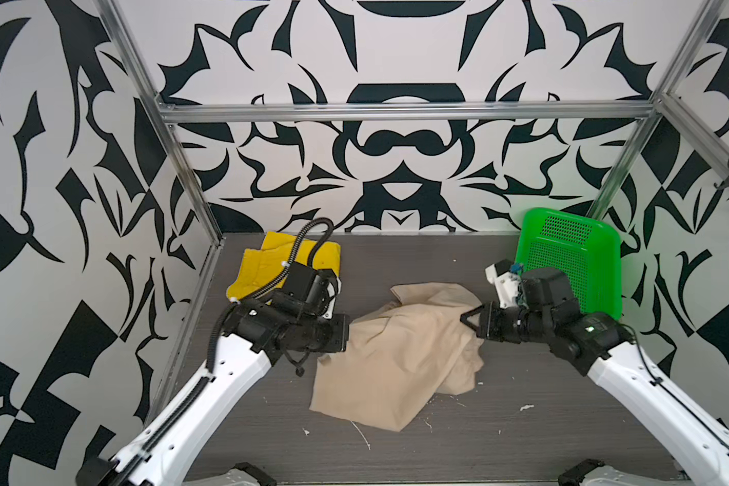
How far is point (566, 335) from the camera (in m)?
0.545
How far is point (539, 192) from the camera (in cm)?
117.9
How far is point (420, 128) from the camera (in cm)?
101.2
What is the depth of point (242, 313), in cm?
51.0
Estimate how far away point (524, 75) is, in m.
0.914
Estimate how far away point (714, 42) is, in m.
0.814
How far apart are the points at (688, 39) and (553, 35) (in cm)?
28.4
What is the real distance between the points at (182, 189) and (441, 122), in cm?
74.8
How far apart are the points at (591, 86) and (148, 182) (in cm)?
110.5
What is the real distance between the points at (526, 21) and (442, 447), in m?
0.927
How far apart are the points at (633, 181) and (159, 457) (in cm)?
121.6
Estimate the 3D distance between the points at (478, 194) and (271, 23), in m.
0.701
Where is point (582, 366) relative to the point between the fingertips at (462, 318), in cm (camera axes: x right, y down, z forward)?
11.9, 4.0, -23.0
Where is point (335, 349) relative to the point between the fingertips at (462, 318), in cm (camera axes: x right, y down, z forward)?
-23.7, 3.9, -11.0
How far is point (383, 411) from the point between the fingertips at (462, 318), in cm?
28.1
